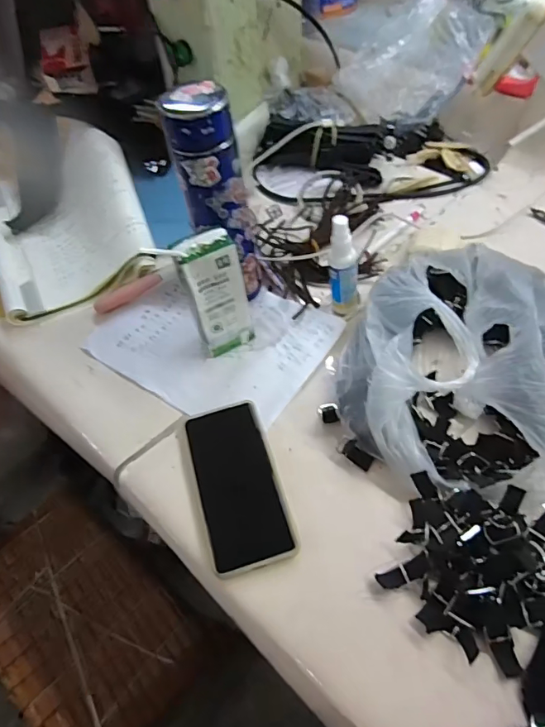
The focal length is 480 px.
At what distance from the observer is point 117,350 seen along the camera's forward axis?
55.7 cm

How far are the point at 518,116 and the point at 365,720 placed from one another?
0.763m

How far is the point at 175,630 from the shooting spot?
558 mm

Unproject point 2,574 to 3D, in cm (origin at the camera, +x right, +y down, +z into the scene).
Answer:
(-36.8, 29.1, 64.3)

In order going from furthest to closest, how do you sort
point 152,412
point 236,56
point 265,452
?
1. point 236,56
2. point 152,412
3. point 265,452

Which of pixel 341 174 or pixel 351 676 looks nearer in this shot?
pixel 351 676

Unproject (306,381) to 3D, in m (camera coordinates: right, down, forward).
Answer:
(0.037, 0.022, 0.500)

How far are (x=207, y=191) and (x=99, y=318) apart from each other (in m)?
0.223

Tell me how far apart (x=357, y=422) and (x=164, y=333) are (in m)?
0.260

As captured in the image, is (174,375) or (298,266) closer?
(174,375)

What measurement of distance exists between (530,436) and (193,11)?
0.614 metres

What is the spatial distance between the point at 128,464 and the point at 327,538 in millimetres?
206

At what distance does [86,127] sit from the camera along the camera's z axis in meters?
0.711

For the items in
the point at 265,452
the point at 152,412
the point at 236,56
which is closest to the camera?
the point at 265,452

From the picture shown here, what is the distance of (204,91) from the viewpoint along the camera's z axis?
0.441m

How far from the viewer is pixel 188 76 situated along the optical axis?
2.242 ft

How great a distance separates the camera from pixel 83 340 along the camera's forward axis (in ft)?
1.887

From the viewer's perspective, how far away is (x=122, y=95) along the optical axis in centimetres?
90.8

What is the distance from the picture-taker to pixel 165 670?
21.29 inches

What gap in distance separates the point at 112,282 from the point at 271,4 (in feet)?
1.767

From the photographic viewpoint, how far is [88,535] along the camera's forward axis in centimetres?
65.4

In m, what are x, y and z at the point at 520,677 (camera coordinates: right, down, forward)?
(0.179, 0.227, 0.316)

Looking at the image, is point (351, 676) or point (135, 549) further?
point (135, 549)
